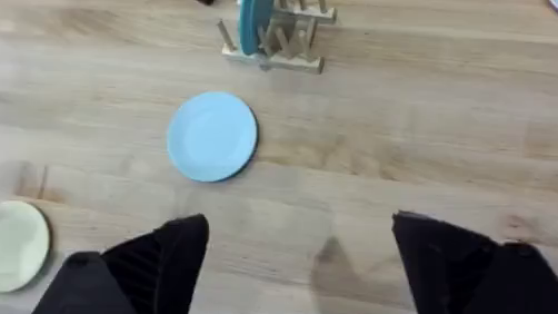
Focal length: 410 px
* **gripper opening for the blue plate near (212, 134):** 11.6 cm.
